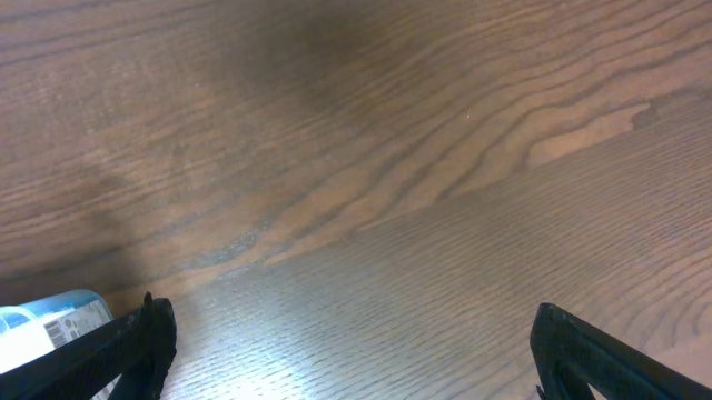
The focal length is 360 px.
How far back from the lens is the spot at <394, 88>? I need it in cm. Answer in JSON.
Answer:
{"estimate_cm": 28.2}
How far back from the lens is the spot at <673, 353>? I need it in cm. Answer in JSON.
Answer:
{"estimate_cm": 29.6}
How far back from the lens is the spot at <594, 363>? I need it in cm. Answer in JSON.
Answer:
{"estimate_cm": 7.2}
How far back from the lens is the spot at <478, 299>? I need it in cm. Answer in JSON.
Answer:
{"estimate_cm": 28.2}
How far back from the lens is the spot at <90, 130>? I need it in cm. Answer in JSON.
Answer:
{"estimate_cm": 25.9}
